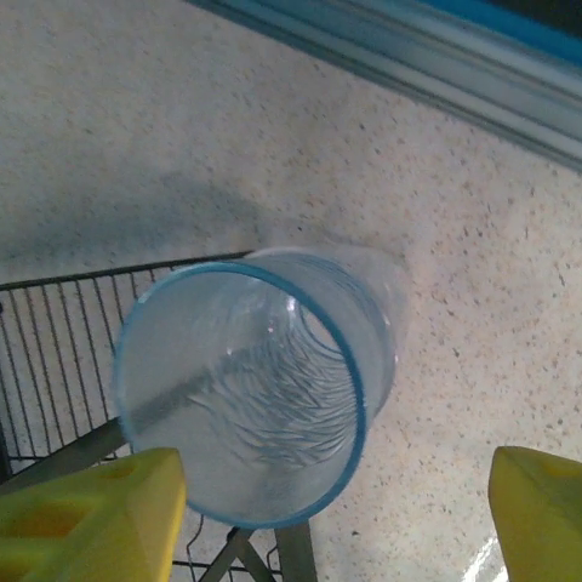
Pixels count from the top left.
end effector to the dish rack at pixel column 27, row 348 axial (centimeters)	29
the dish rack at pixel column 27, row 348 left/right of gripper	left
